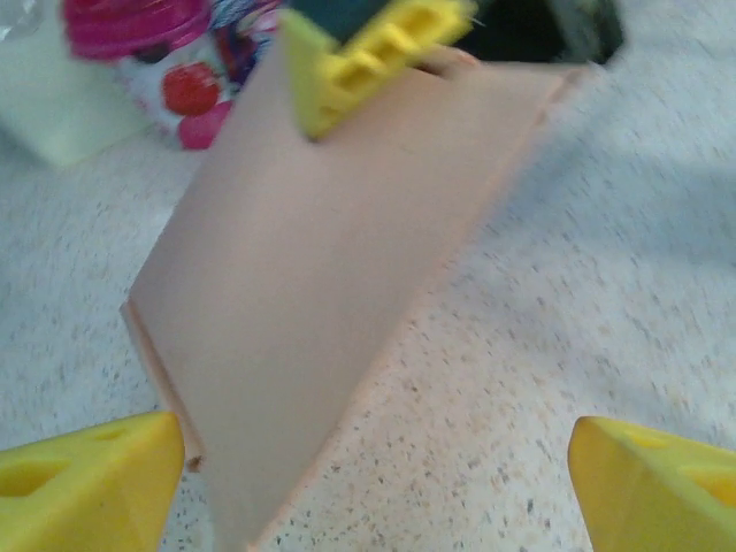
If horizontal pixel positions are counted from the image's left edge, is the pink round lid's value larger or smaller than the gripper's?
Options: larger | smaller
smaller
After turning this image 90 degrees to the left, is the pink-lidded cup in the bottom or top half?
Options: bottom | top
bottom
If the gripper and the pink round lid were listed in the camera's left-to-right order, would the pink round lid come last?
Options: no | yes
no
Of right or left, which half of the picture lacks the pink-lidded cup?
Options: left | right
right
